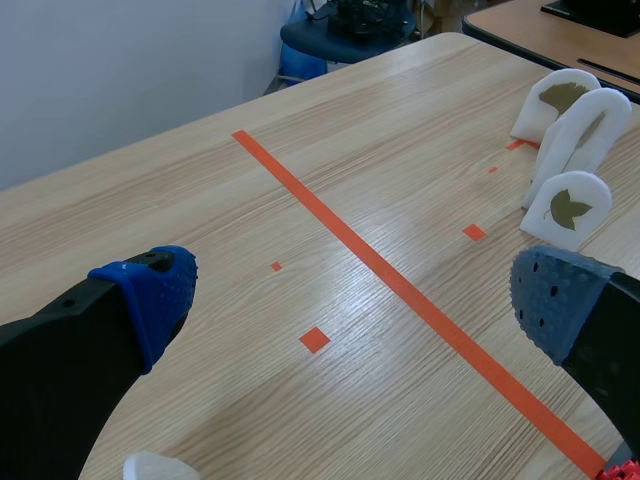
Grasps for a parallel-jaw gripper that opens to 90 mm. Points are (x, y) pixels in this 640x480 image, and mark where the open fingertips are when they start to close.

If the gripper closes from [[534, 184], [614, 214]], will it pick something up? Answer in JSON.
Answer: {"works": true}

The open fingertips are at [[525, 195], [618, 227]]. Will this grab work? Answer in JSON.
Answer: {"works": false, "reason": "slips"}

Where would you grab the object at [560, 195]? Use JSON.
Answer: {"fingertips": [[529, 185], [619, 214]]}

